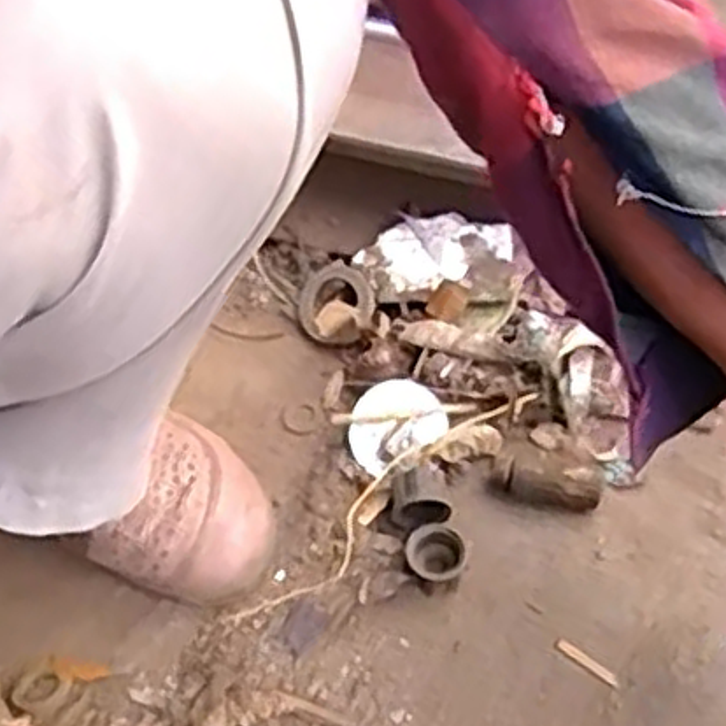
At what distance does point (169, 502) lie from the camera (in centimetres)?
54.4

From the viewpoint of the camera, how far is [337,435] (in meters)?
0.60

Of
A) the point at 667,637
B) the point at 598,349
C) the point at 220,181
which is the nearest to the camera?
the point at 220,181

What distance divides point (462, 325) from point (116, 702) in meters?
0.27

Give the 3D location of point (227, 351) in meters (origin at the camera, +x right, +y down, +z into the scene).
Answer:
(-0.081, -0.006, 0.649)

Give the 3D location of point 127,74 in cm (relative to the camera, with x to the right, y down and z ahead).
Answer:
(-4.9, -6.0, 23.0)

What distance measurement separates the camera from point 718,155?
1.068ft

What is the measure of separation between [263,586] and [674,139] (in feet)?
1.06

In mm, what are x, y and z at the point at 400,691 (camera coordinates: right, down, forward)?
(19, 163, 525)

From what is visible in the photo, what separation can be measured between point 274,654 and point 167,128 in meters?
0.34

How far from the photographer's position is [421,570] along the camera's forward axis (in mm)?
553

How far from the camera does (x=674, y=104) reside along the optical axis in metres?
0.32

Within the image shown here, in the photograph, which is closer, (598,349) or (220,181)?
(220,181)

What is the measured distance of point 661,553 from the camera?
1.867ft

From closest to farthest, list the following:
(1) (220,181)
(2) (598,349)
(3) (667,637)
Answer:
(1) (220,181) < (3) (667,637) < (2) (598,349)

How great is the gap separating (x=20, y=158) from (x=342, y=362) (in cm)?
42.0

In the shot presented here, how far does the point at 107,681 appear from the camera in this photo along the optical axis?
523 mm

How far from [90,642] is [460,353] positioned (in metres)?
0.25

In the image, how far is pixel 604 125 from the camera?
316mm

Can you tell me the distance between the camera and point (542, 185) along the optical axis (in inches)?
13.21

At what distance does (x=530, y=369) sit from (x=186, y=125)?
38.8cm
